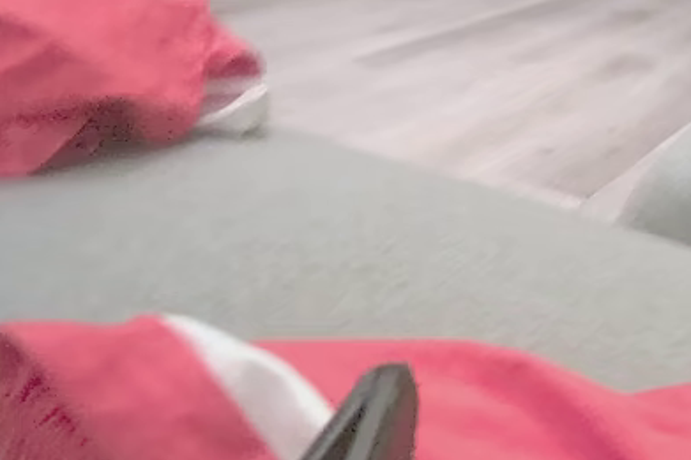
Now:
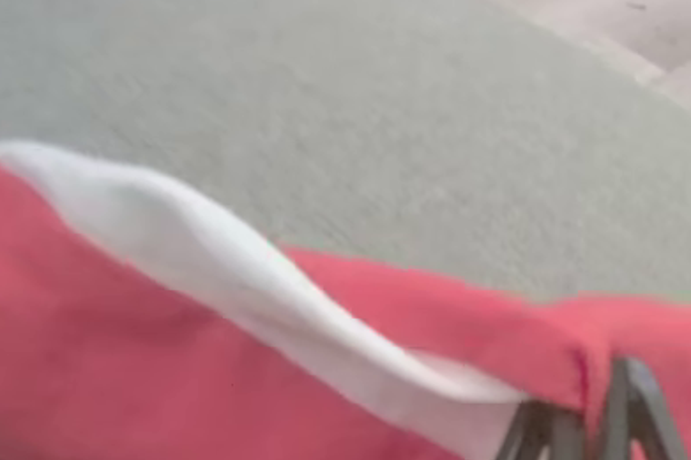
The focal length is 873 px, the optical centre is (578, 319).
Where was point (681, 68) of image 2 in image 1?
[596, 194]
